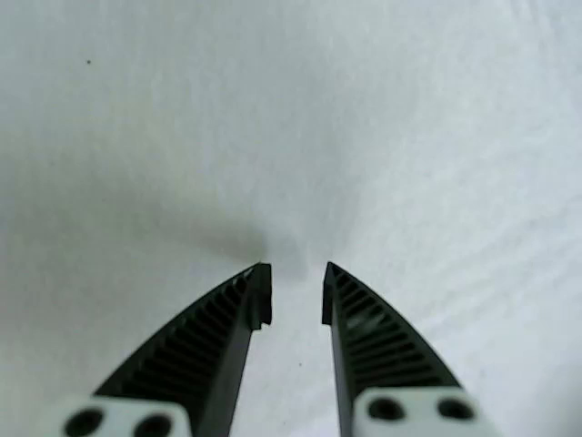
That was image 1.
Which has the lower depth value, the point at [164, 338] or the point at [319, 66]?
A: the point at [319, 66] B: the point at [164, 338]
B: the point at [164, 338]

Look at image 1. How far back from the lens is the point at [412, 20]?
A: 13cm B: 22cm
A: 13cm

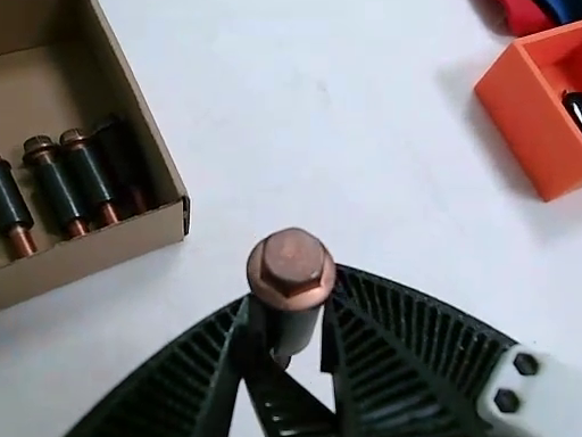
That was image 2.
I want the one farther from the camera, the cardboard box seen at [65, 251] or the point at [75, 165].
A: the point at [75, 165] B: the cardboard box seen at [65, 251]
A: the point at [75, 165]

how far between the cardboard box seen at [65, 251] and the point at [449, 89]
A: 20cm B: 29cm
B: 29cm

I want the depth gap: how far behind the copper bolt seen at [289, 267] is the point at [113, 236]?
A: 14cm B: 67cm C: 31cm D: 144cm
A: 14cm

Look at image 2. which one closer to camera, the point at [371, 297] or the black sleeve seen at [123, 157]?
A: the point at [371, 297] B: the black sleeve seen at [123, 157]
A: the point at [371, 297]

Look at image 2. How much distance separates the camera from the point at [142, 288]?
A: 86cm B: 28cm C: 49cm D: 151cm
B: 28cm

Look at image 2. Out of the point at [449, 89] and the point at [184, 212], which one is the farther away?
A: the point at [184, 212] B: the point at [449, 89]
B: the point at [449, 89]

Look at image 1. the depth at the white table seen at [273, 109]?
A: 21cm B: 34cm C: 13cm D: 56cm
C: 13cm

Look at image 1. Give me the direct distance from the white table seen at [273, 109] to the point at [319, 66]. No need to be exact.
2cm.

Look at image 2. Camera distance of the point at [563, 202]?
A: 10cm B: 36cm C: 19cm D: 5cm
B: 36cm

